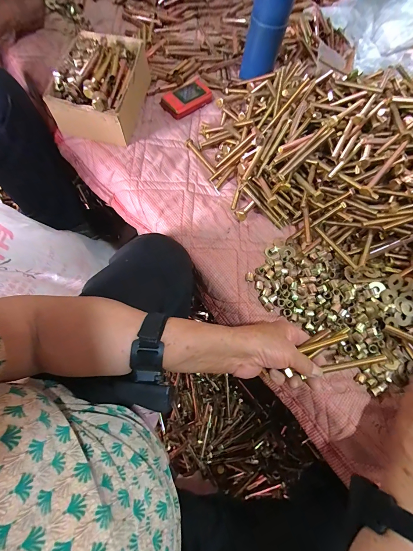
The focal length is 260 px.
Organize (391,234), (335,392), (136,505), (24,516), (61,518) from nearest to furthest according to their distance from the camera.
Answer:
(24,516), (61,518), (136,505), (335,392), (391,234)

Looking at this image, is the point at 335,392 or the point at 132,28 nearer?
the point at 335,392

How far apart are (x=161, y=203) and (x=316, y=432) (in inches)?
17.11

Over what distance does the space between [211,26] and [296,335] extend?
81.5cm

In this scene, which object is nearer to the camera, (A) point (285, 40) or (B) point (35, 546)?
(B) point (35, 546)

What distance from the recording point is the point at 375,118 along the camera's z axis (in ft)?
1.46

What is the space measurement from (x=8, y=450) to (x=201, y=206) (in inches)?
15.40

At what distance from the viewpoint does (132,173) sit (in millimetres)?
464

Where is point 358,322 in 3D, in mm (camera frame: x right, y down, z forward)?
(222, 69, 375)

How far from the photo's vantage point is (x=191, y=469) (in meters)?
0.60

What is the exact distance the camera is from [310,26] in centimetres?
66.9

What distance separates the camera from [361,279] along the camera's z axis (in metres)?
0.41

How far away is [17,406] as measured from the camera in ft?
0.81

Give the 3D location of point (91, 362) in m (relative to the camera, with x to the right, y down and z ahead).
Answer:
(-0.132, 0.100, 0.295)

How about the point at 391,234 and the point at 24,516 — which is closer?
the point at 24,516

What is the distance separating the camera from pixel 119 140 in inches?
18.76

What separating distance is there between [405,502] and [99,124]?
648mm

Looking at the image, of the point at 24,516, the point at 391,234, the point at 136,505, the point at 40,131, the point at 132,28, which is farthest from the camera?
the point at 132,28

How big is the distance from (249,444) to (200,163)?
624mm

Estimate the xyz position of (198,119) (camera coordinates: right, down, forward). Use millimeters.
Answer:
(-18, -331, 548)

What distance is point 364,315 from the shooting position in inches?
14.97

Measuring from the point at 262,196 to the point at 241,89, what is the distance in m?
0.31

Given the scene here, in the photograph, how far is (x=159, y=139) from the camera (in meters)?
0.50
